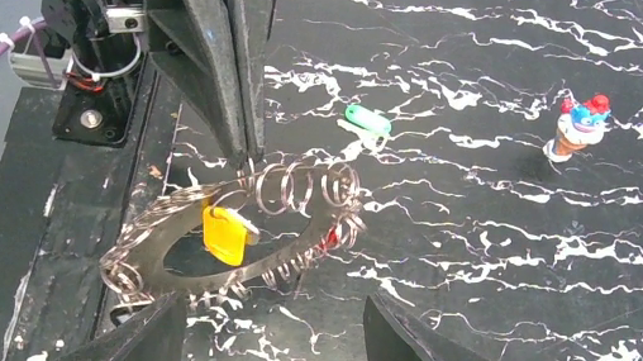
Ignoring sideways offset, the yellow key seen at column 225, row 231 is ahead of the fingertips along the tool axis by 6.4 cm.
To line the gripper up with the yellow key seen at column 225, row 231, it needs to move 2.2 cm to the left.
